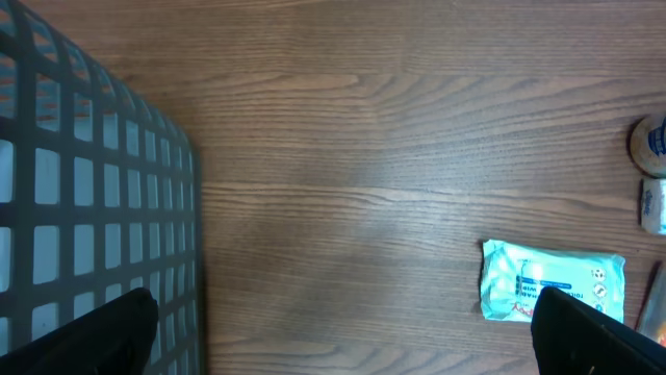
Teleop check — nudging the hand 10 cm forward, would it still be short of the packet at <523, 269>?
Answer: Yes
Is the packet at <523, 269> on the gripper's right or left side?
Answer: Right, that's it.
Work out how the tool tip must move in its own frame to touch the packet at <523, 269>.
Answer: It's 17.7 cm to the right, 13.3 cm down and 17.7 cm forward in the gripper's frame.
